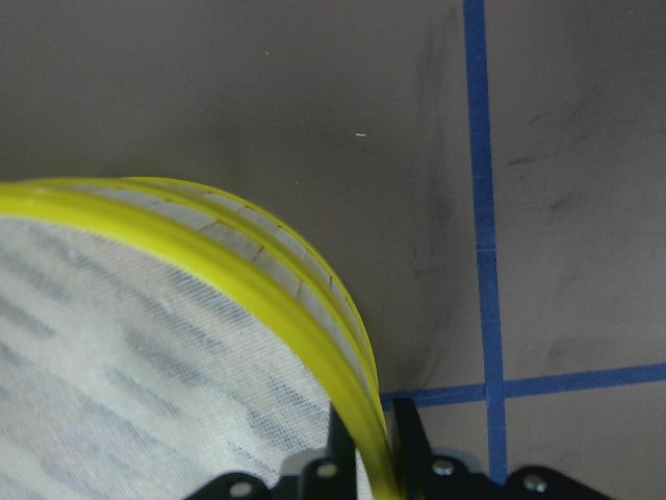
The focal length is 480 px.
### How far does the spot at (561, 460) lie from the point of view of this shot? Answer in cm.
Its depth is about 26.4 cm.

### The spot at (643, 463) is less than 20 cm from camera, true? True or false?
False.

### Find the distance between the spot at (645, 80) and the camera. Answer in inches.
The depth is 9.1 in.

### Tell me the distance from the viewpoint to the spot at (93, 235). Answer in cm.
It's about 17.1 cm away.

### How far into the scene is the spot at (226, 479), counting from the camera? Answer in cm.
It's roughly 10.6 cm from the lens.

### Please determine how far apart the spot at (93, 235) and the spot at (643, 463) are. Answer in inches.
approx 11.8 in

